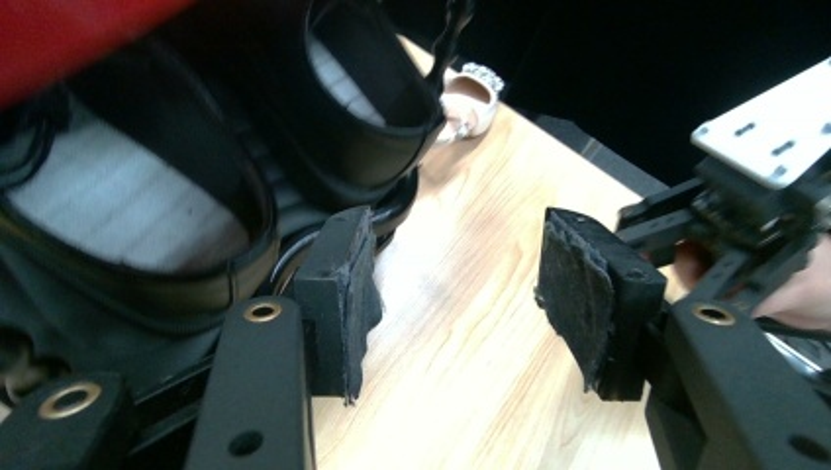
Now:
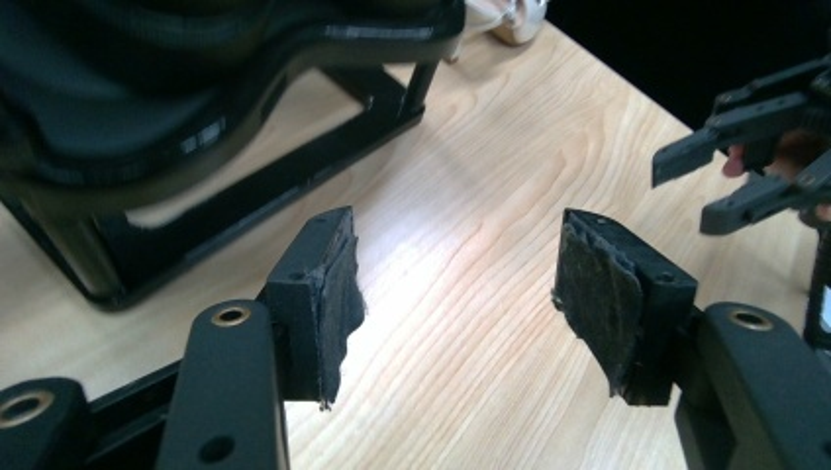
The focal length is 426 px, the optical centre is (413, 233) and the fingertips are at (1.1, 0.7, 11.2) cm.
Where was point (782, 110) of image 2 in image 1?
[673, 227]
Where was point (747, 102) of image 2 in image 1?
[645, 218]
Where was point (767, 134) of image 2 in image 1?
[665, 244]
